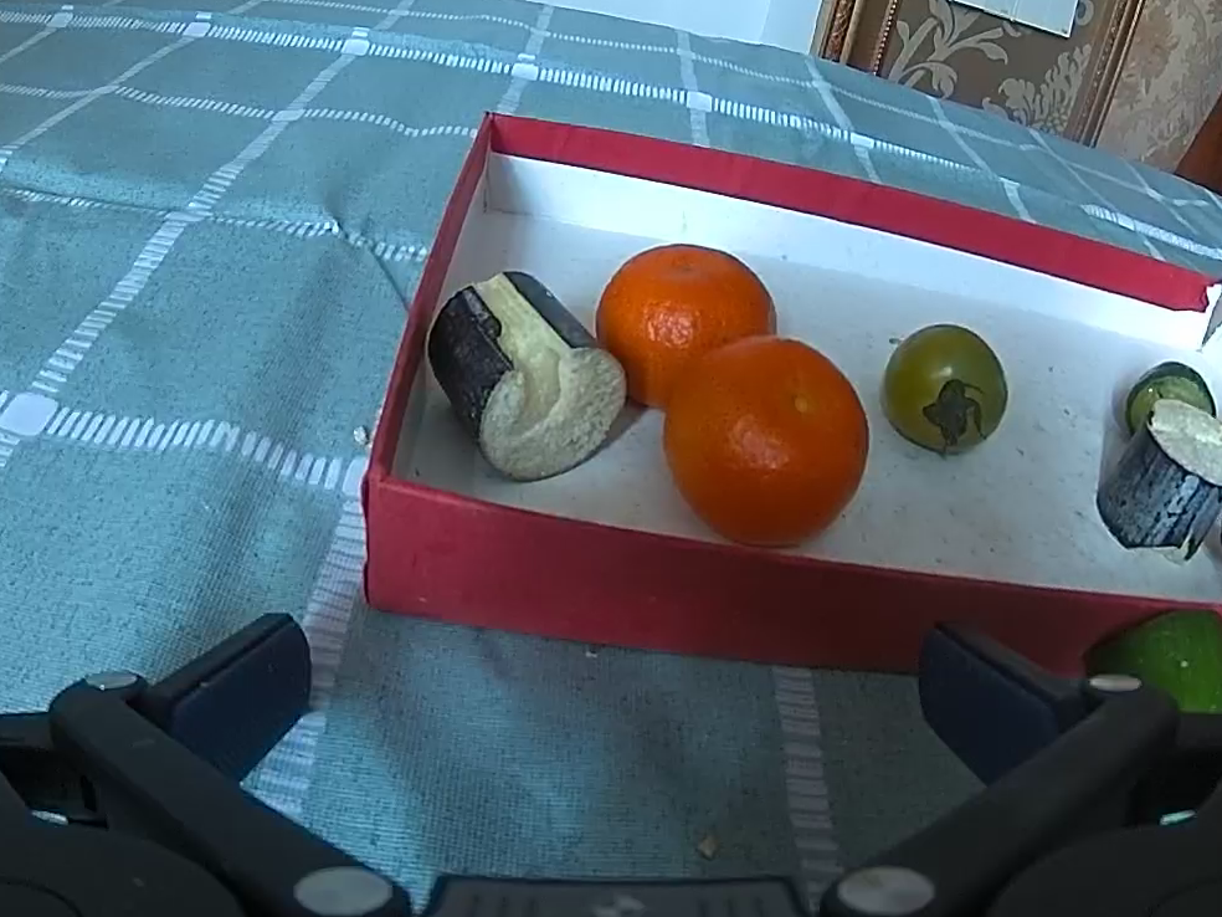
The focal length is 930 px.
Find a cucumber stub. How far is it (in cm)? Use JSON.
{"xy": [527, 380], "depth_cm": 18.9}
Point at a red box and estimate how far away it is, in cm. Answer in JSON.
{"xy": [996, 537], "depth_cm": 22.0}
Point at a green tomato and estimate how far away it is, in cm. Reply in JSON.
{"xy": [940, 380], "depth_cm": 22.6}
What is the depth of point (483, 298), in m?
0.20
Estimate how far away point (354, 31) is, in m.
0.45
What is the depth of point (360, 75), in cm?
40.7
